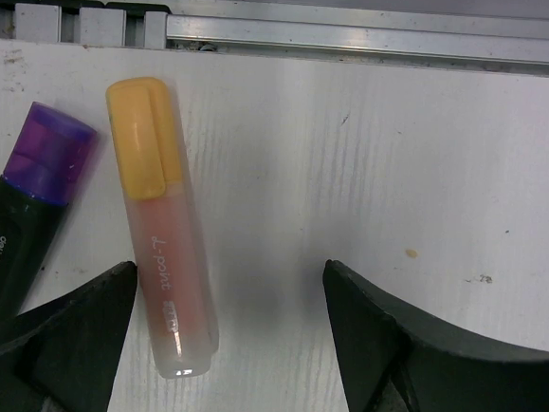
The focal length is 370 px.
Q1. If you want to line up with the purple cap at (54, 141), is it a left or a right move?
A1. From what I can see, left.

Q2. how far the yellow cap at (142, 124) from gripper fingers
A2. That's about 6.7 cm.

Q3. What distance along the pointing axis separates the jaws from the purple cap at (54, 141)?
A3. Something like 3.0 cm.

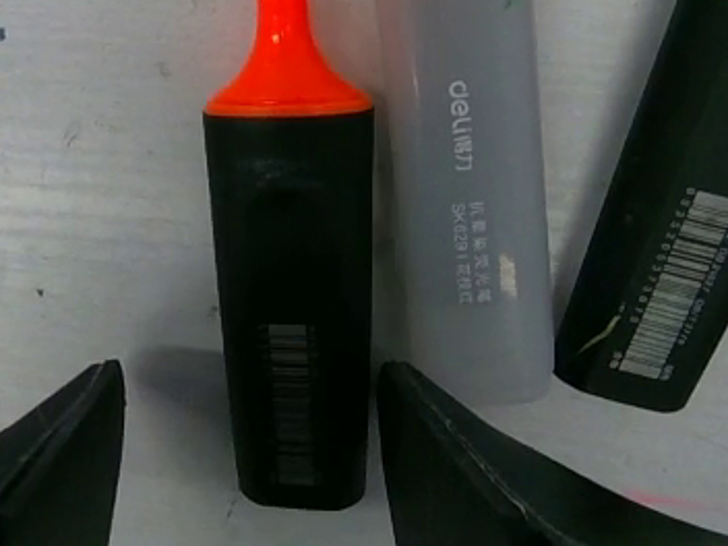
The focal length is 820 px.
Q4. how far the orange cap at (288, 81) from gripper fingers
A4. That's about 5.0 cm.

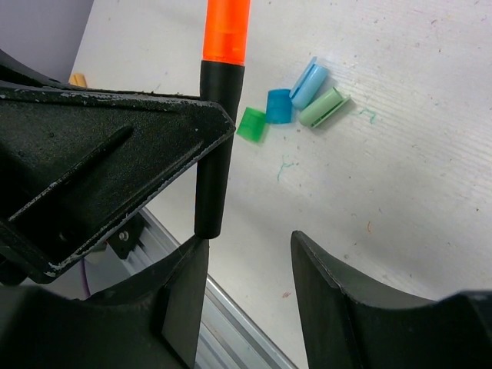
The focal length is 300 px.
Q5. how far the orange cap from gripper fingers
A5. That's about 9.1 cm.

